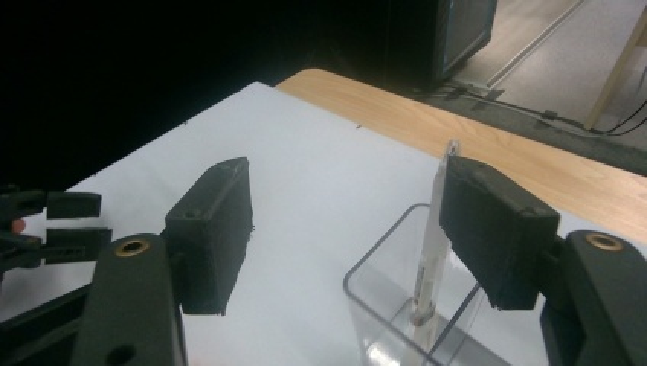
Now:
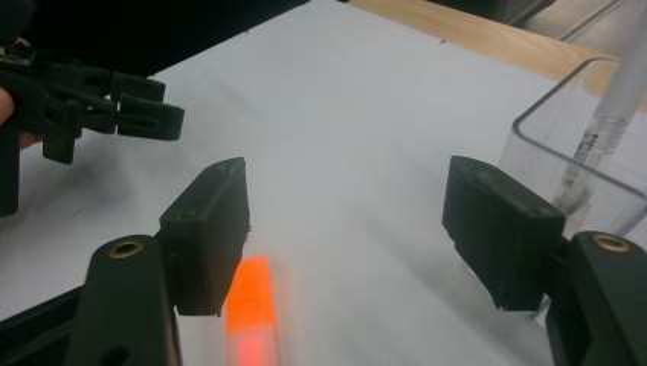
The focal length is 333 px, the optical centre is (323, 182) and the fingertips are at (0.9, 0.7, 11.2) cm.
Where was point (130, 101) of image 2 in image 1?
[56, 233]
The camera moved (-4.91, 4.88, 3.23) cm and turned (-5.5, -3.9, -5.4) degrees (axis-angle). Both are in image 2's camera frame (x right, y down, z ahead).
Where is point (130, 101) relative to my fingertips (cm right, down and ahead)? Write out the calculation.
Same point in image 1: (56, 233)
Lens distortion: small
Without the rotation = (56, 233) rotated by (5.5, 3.9, 5.4) degrees = (91, 176)
Disparity in y = 176 - 101 = 75 px
Pixels from centre = 176 - 182 = -6 px
Depth = (focal length * move down - pixels from centre * move ahead) / disparity = (333 * 4.88 - (-6) * 3.23) / 75 = (1625.04 - (-19.38)) / 75 = 1644.42 / 75 = 21.9 cm
Right of the camera = (x - centre x) * depth / focal length = (130 - 323) * 21.9 / 333 = -12.7 cm
Down from the camera = (y - centre y) * depth / focal length = (101 - 182) * 21.9 / 333 = -5.3 cm
From the fingertips = (right, down, depth) - fingertips = (-12.7, -5.3, 21.9) - (0.9, 0.7, 11.2) = (-13.6, -6.0, 10.7) cm
Between the fingers? no
